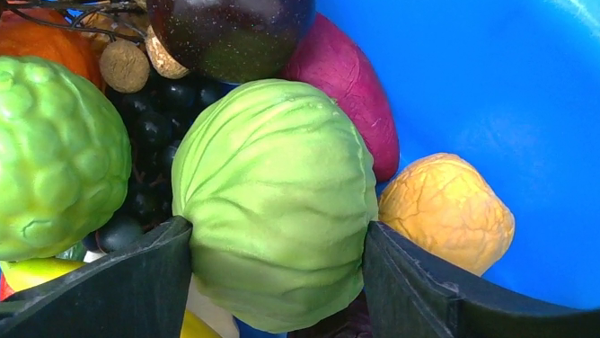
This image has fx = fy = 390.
[request] will need to grip the ridged green ball, how wide is it
(Unit: inches)
[reply] 2.6 inches
[request] For this photo, is the bumpy green fruit or the dark plum closer to the camera?
[reply] the bumpy green fruit
[request] depth from camera for the ridged green ball
(Unit: inches)
[reply] 4.7 inches
